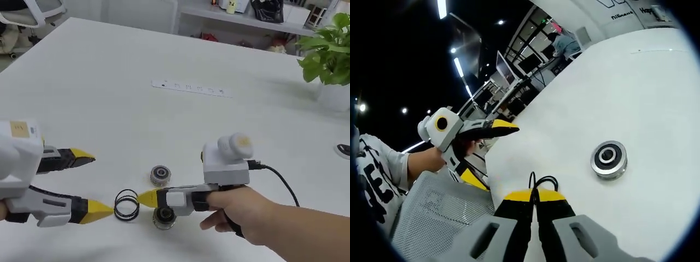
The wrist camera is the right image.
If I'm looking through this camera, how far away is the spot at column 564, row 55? around 163.2 centimeters
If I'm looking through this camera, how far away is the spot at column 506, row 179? around 24.3 centimeters
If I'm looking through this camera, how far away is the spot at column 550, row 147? around 21.3 centimeters
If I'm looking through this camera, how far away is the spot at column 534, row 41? around 292.2 centimeters
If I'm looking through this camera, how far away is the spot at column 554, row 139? around 22.4 centimeters
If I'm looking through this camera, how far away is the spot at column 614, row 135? around 12.5 centimeters
